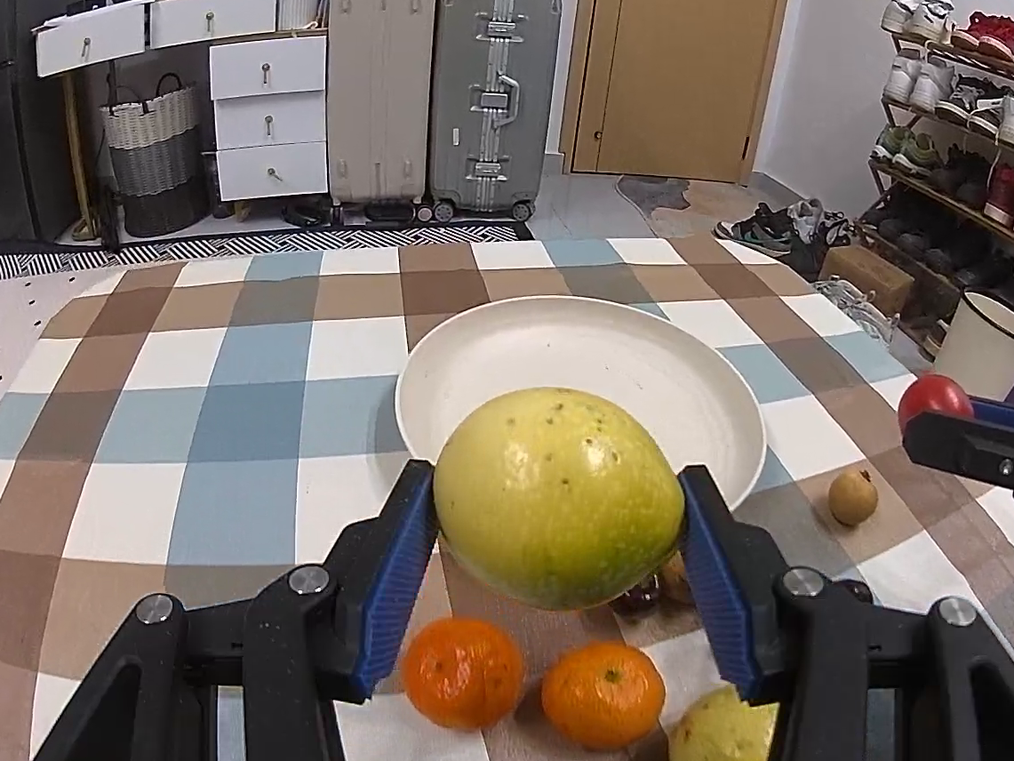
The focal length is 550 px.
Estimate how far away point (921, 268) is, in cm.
151.8
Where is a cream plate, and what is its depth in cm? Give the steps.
Position in the image: (622, 355)
Endpoints: (407, 363), (761, 419)
Size in the image = sqrt((761 - 407)**2 + (419 - 363)**2) = 358 px
Real size ~ 22.8 cm
Depth = focal length * real size / size in the image = 550 * 22.8 / 358 = 35.0 cm
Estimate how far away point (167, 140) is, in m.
1.424
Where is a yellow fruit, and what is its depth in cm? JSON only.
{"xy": [849, 495], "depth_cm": 28.6}
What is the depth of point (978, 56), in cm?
113.7
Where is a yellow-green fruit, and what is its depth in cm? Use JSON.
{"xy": [558, 499], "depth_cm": 9.5}
